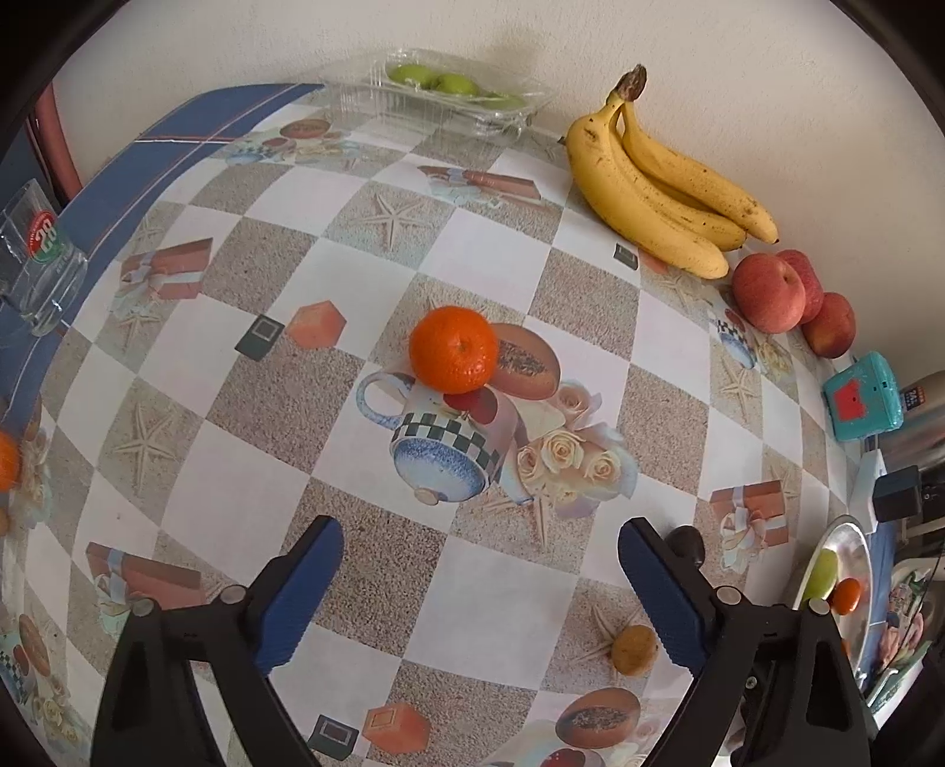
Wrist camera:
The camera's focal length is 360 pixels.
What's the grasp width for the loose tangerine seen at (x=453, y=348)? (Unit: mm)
About 39 millimeters, judging by the image.
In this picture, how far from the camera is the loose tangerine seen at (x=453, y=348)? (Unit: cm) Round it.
14 centimeters from the camera.
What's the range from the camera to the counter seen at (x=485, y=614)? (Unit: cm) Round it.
That's 14 centimeters.
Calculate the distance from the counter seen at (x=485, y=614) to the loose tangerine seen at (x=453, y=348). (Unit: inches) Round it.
They're about 4 inches apart.
